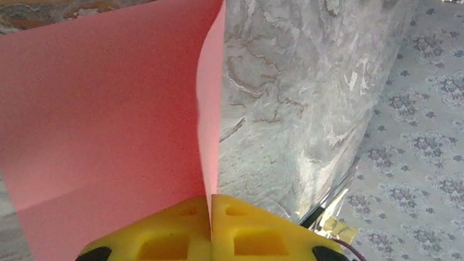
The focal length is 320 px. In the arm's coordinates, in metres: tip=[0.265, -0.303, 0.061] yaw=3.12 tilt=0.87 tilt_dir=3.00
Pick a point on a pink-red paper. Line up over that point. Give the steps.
Pink-red paper: pixel (97, 105)
Going straight down, the gripper lands at: (118, 148)
Offset right in the image ≈ -0.003 m
Offset up in the image ≈ 0.020 m
Image right, in the arm's axes = (cos(yaw), sin(yaw)) = (cos(3.12), sin(3.12)) = (-1.000, 0.022)
Image up, in the arm's axes = (-sin(yaw), cos(yaw)) = (-0.022, -1.000)
Move = offset right · image right + offset up · image up = -0.003 · (-1.000, 0.022) + 0.020 · (-0.022, -1.000) = (0.003, -0.020) m
New position = tip + move = (0.265, -0.303) + (0.003, -0.020) = (0.268, -0.323) m
Distance to move = √(0.003² + (-0.020)²) = 0.02022 m
Lined up before moving (within 0.02 m)? 0.02022 ≥ 0.02, so no
